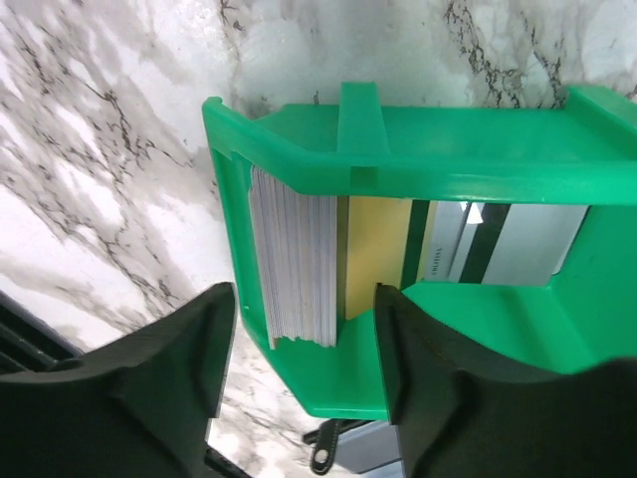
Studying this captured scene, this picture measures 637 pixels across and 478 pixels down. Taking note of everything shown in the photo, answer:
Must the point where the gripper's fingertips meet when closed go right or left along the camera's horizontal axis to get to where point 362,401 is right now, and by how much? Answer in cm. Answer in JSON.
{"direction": "right", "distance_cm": 2.4}

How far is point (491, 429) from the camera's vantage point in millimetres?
53

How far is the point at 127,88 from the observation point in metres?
0.166

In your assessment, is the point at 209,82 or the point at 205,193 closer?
the point at 209,82

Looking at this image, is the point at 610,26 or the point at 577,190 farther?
the point at 610,26

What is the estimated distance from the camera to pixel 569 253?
19.2 cm

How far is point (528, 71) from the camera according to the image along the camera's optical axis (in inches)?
6.05

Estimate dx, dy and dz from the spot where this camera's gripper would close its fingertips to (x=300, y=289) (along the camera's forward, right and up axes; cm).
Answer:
(0.6, -0.2, 0.1)

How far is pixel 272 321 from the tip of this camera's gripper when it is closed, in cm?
2.9

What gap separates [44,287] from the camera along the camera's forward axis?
0.245m

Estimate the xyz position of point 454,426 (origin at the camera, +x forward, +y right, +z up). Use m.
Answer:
(0.062, 0.021, -0.029)

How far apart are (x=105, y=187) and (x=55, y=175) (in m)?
0.025

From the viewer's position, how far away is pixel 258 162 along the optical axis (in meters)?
0.118

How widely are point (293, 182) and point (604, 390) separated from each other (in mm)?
83

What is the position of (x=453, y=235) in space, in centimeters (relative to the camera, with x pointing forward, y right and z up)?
(19.5, 6.6, 0.4)

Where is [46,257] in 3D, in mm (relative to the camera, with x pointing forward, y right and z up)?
(229, -164, -8)

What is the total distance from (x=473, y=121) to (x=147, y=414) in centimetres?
13.9

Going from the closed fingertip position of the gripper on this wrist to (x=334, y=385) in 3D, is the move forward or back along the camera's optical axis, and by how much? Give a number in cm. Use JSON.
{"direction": "forward", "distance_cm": 2.3}

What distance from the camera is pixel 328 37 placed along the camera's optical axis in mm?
151

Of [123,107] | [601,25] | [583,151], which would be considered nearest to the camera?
[583,151]

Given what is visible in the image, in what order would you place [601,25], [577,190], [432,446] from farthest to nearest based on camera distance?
[601,25] > [577,190] > [432,446]

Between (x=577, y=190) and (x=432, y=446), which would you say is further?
(x=577, y=190)

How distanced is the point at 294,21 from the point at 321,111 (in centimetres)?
3.4

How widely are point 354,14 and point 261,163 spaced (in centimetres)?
7.5

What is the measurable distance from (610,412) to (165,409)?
7.9cm

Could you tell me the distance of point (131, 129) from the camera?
0.584 ft

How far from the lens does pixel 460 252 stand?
7.90 inches
